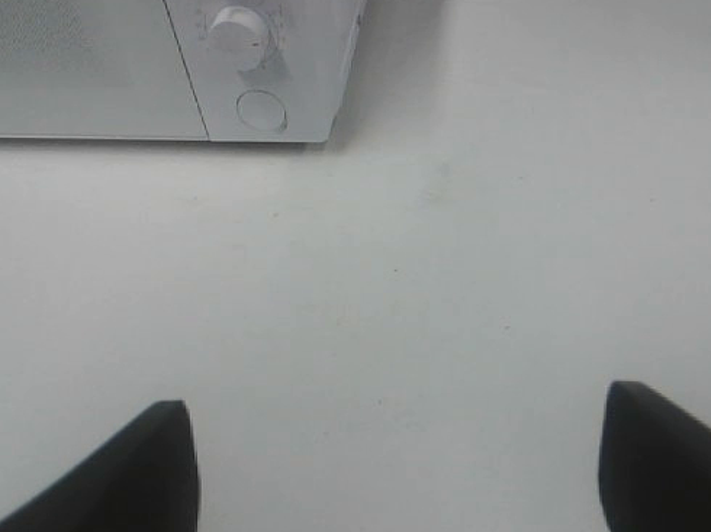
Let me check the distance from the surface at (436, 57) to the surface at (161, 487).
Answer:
about 0.560 metres
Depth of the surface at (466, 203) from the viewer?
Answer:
about 0.500 metres
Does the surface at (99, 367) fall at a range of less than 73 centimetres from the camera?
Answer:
yes
